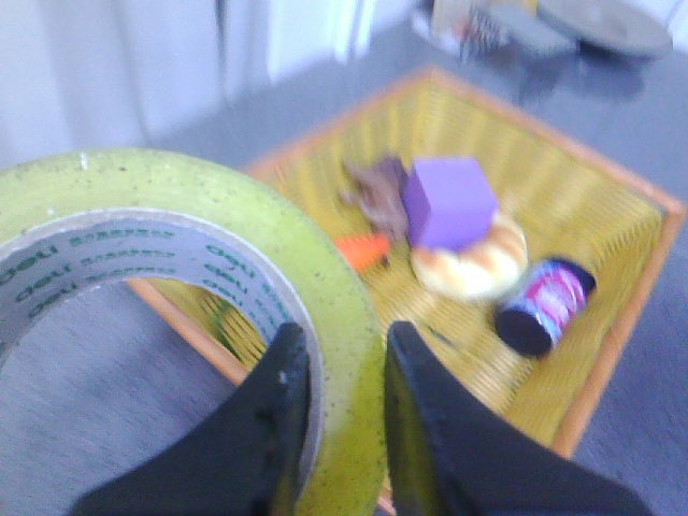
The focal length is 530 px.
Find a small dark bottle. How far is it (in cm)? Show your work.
Pixel: (533, 317)
Opposite edges: (512, 346), (575, 263)
Apparent size = √((575 - 512)² + (346 - 263)²) = 104 px
Real size ≈ 8.5 cm
Distance = focal length · real size / apparent size = 530 · 8.5 / 104 = 43.3 cm
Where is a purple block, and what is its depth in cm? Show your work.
Pixel: (449, 199)
Opposite edges: (404, 203), (497, 203)
Apparent size = 497 - 404 = 93 px
Real size ≈ 8.0 cm
Distance = focal length · real size / apparent size = 530 · 8.0 / 93 = 45.6 cm
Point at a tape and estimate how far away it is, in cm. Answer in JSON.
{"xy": [91, 219], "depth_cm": 10.7}
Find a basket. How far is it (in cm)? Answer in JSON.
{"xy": [582, 209], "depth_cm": 50.6}
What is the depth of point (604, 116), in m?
0.713
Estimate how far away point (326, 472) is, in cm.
6.0
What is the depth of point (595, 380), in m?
0.352
